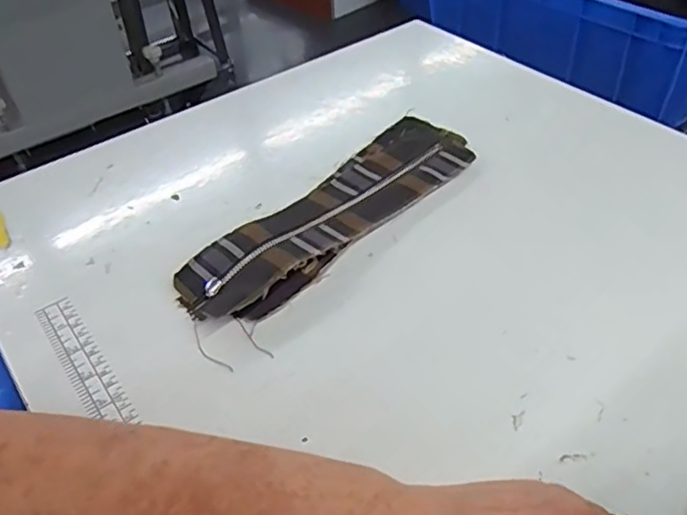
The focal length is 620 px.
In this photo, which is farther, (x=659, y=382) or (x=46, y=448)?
(x=659, y=382)

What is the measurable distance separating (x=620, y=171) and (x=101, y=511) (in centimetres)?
46.6

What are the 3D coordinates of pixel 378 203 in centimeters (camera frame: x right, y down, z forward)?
(2.7, -4.1, 47.8)

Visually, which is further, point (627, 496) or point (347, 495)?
point (627, 496)

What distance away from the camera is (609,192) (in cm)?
50.6

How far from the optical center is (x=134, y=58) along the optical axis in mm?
1968

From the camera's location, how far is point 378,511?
24.8 cm

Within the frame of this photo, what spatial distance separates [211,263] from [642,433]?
0.922ft

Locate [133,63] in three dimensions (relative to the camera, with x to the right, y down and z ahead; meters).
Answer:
(-0.656, -0.606, 1.947)

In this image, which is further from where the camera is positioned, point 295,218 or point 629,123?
point 629,123

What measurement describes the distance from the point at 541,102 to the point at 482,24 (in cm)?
61.1

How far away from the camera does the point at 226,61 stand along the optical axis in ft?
6.819

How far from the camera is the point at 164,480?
0.241 metres

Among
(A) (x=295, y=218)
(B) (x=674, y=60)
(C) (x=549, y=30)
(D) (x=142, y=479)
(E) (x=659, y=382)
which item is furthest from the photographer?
(C) (x=549, y=30)

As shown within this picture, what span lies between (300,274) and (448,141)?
0.197 meters

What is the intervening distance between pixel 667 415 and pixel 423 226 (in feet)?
0.662

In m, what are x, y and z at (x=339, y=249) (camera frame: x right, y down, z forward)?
(-0.002, -0.006, 0.432)

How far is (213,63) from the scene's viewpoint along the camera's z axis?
197.0cm

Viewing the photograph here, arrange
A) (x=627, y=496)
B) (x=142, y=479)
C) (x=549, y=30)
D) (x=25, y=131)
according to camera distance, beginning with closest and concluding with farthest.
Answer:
(x=142, y=479), (x=627, y=496), (x=549, y=30), (x=25, y=131)

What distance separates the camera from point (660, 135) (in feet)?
1.808

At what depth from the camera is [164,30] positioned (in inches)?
99.88

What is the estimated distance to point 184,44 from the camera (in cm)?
226.3

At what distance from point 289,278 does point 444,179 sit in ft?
0.538
